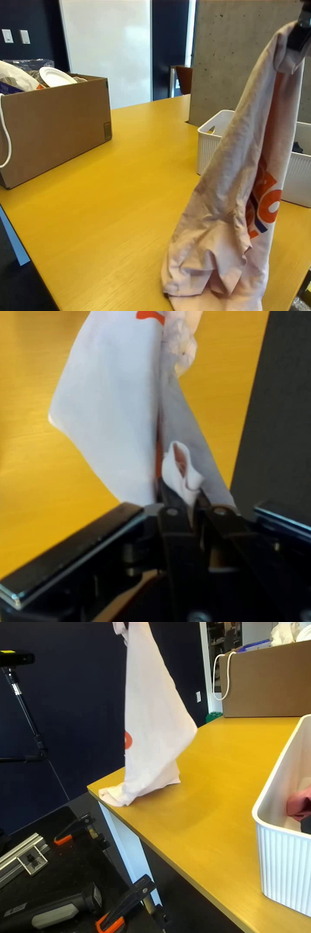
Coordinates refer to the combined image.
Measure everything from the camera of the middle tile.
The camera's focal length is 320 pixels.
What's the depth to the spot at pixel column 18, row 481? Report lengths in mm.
605 mm

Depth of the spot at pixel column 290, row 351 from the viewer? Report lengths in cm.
150.9 cm

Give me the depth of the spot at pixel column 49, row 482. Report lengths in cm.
62.6 cm

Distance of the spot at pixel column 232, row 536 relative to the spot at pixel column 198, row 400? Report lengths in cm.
53.2 cm

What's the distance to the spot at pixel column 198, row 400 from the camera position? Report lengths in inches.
24.3 in

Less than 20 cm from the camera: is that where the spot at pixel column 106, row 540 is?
Yes

